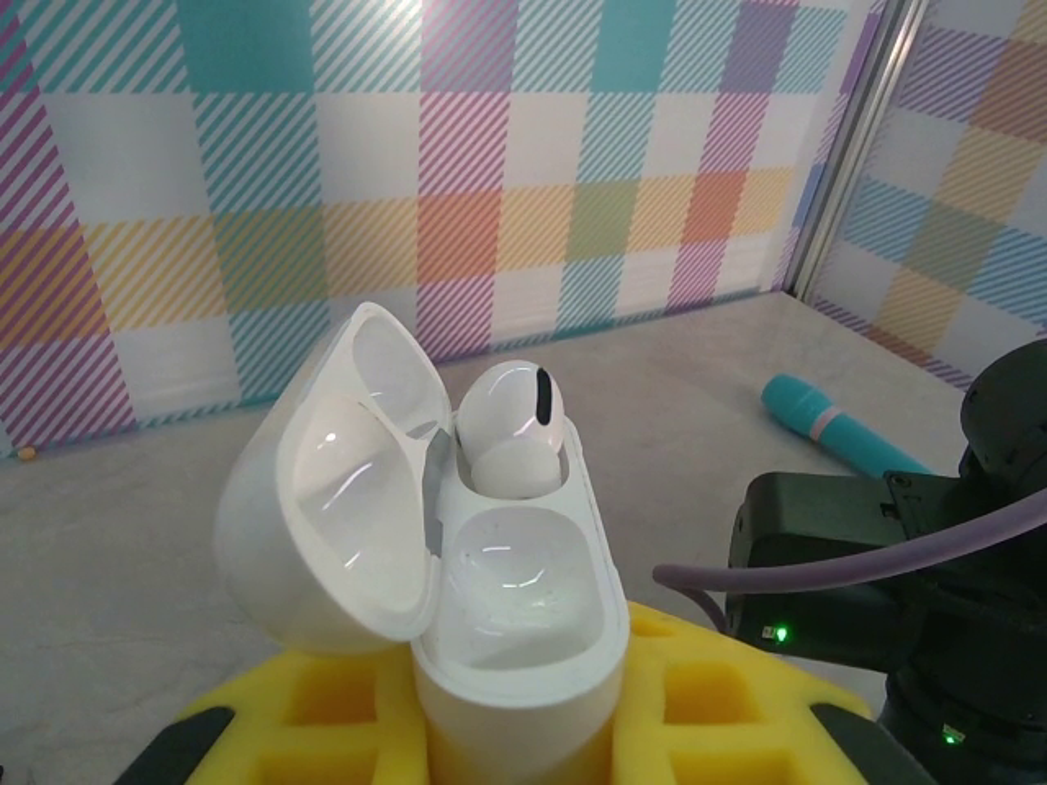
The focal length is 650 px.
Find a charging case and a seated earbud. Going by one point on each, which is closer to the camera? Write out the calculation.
Charging case: pixel (357, 540), depth ≈ 6.0 cm
Seated earbud: pixel (511, 412), depth ≈ 8.5 cm
Depths: 6.0 < 8.5
Closer: charging case
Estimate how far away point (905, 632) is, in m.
0.222
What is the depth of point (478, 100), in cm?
56.1
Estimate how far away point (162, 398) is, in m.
0.554
